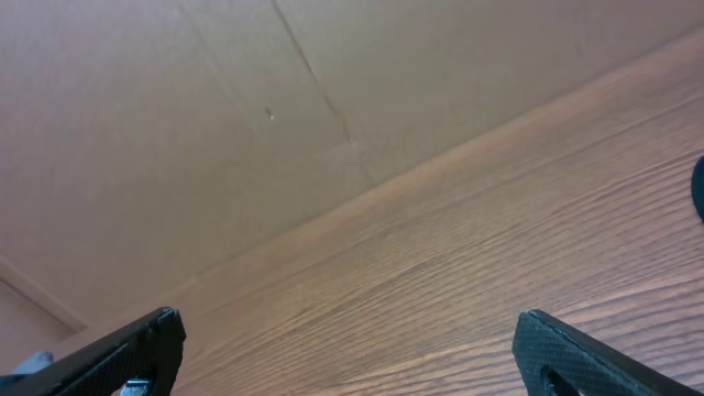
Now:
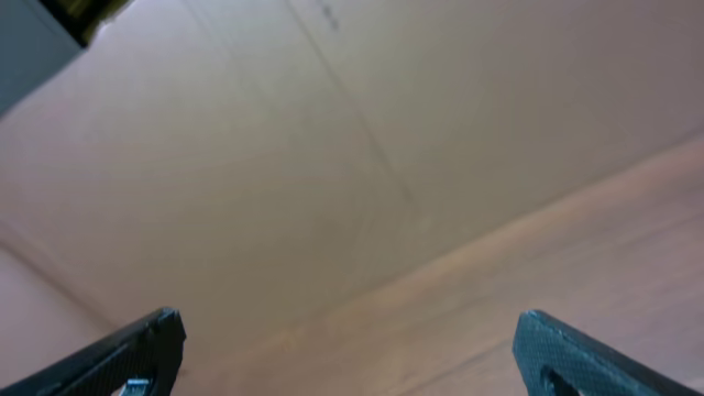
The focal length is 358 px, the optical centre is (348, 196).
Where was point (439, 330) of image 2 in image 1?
[349, 258]
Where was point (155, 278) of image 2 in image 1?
[31, 207]
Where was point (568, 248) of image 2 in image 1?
[506, 162]
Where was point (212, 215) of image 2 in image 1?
[95, 125]
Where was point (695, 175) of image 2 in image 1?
[655, 77]
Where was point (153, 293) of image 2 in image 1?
[30, 226]
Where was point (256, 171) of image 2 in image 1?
[146, 67]
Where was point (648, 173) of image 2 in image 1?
[603, 83]
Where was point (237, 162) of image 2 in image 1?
[121, 54]
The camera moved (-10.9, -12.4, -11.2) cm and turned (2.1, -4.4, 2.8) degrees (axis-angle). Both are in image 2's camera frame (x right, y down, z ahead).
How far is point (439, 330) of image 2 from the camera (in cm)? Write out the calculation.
In image 1: (349, 258)
Lens distortion: small
Without the rotation = (349, 258) rotated by (-2.1, 4.4, -2.8) degrees = (380, 271)
Shift in x = 380 - 439 = -59 px
Pixels from centre = 380 - 348 = 32 px
Depth = (focal length * move right - pixels from centre * move ahead) / shift = (358 * (-10.9) - 32 * (-11.2)) / (-59) = (-3902.2 - (-358.4)) / (-59) = -3543.8 / (-59) = 60.1 cm
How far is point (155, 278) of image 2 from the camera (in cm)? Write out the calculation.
In image 1: (31, 207)
Lens distortion: small
Without the rotation = (31, 207) rotated by (-2.1, 4.4, -2.8) degrees = (77, 233)
Shift in x = 77 - 155 = -78 px
Pixels from centre = 77 - 348 = -271 px
Depth = (focal length * move right - pixels from centre * move ahead) / shift = (358 * (-10.9) - (-271) * (-11.2)) / (-78) = (-3902.2 - 3035.2) / (-78) = -6937.4 / (-78) = 88.9 cm
